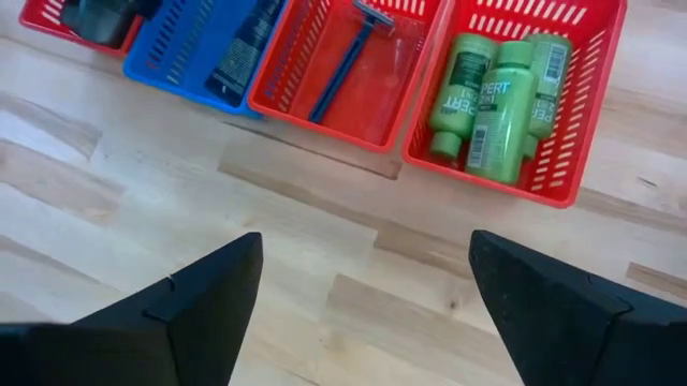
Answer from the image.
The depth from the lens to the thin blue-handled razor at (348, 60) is 12.0 inches.
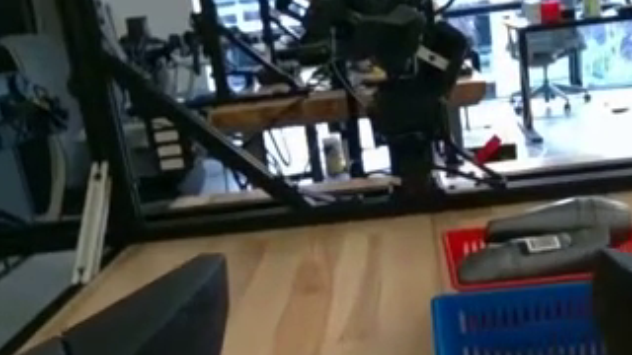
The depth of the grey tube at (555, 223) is 18.8 inches.
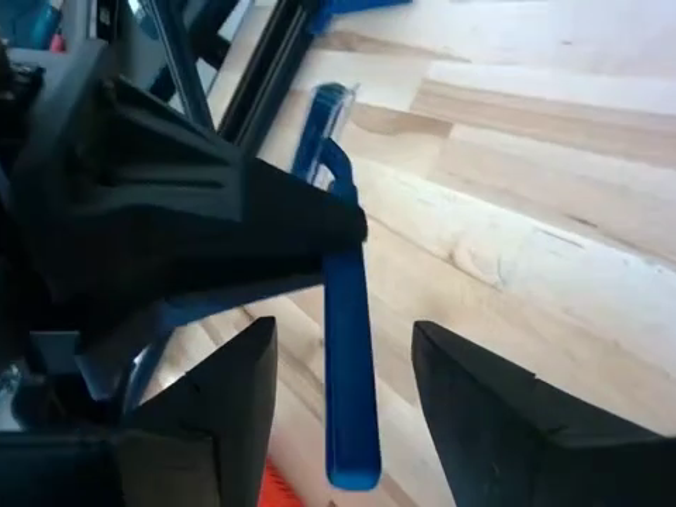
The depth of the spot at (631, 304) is 8.9 inches.
